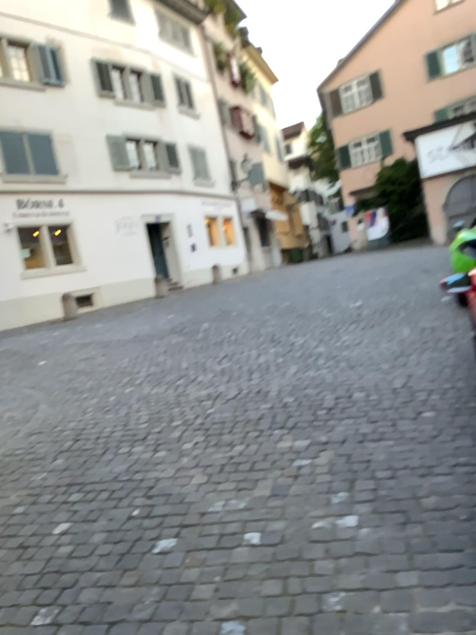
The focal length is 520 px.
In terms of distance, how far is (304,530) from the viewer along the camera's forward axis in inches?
92.4

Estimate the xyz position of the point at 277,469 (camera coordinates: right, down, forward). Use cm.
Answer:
(24, 92, 303)

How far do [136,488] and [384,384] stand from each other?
2.09 metres

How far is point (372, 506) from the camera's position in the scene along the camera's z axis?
2.44 metres

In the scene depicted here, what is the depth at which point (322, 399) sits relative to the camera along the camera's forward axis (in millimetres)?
4090

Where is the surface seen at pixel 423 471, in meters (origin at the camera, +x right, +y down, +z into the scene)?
(0.96, 0.83, 2.68)

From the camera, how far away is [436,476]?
2609 mm

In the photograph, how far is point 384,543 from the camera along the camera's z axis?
7.07ft

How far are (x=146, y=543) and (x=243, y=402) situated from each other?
2030mm

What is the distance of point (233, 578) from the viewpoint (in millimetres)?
2129

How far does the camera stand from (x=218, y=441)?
3.66m

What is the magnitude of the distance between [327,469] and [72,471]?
5.94ft

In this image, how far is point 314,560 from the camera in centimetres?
212

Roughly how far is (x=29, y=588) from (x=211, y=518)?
34.3 inches

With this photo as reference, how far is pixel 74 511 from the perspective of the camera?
9.86 feet

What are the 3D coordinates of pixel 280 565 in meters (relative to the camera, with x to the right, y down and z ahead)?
(0.18, 1.05, 2.14)
